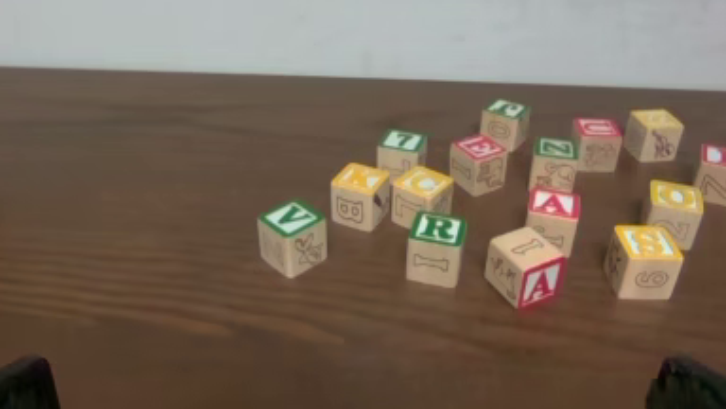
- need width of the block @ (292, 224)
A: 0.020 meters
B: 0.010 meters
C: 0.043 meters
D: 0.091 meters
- C: 0.043 meters
